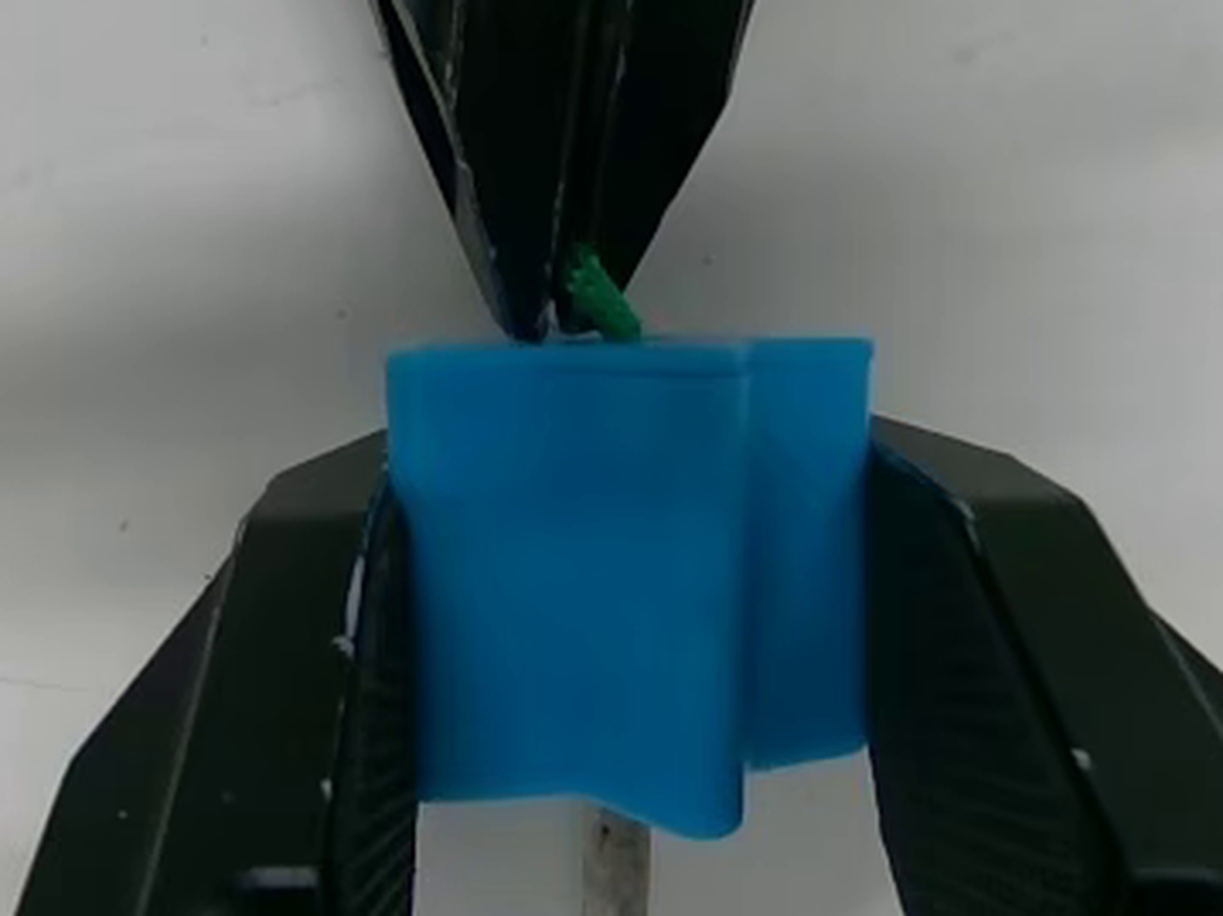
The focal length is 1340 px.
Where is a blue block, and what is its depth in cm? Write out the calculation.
Position in the image: (628, 512)
Endpoints: (630, 345), (630, 812)
Size in pixels = 812 − 345 = 467 px
Physical size ≈ 2.8 cm
Depth = focal length × physical size / size in pixels = 1340 × 2.8 / 467 = 8.0 cm
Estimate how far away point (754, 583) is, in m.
0.084
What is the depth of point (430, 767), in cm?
8.2
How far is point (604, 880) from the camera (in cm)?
9.8
